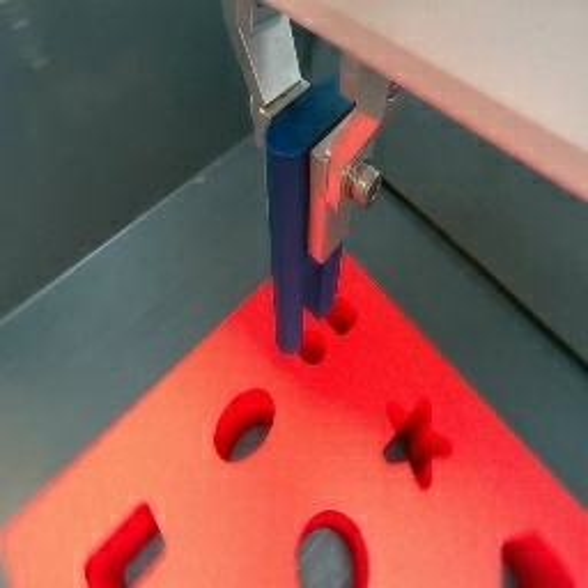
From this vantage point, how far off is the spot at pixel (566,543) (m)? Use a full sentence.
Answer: In this image, the depth of the spot at pixel (566,543) is roughly 0.173 m.
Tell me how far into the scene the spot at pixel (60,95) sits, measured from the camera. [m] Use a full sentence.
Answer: Seen from the camera, the spot at pixel (60,95) lies at a depth of 0.252 m.
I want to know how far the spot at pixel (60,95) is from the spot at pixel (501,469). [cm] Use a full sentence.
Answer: The distance separating the spot at pixel (60,95) and the spot at pixel (501,469) is roughly 33.2 cm.
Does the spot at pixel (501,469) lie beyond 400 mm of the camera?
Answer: Nope
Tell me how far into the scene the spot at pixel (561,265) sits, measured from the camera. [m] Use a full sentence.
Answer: Seen from the camera, the spot at pixel (561,265) lies at a depth of 0.261 m.
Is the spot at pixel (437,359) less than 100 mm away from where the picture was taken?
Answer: Nope
